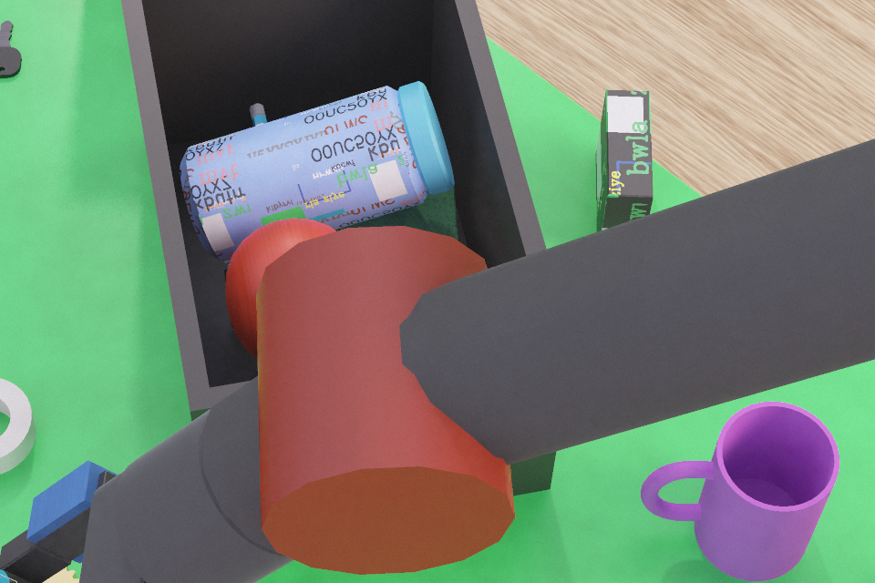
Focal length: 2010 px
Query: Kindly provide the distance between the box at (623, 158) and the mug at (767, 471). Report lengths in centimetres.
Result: 20.8 cm
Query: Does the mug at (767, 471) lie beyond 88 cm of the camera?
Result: yes
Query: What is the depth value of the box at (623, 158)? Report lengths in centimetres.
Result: 122.4 cm
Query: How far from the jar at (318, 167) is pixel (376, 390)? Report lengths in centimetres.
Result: 36.8 cm
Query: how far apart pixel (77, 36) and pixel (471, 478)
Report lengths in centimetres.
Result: 69.3 cm
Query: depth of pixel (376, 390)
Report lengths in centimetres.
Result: 76.1 cm
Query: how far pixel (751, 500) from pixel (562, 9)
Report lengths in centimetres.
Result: 147.2 cm
